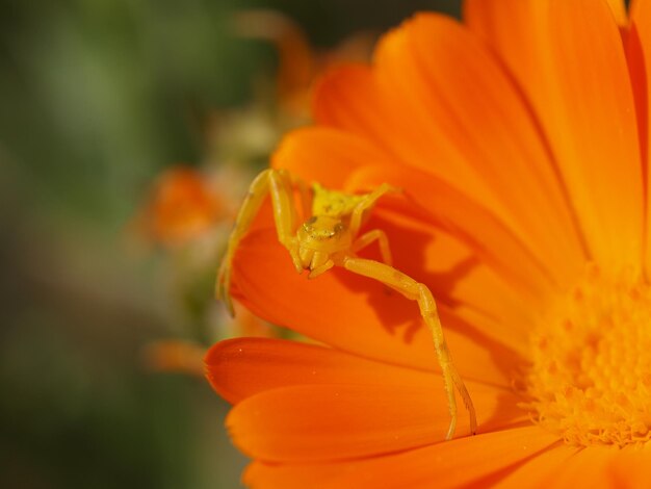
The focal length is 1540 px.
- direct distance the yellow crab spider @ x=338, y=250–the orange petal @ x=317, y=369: 6 mm
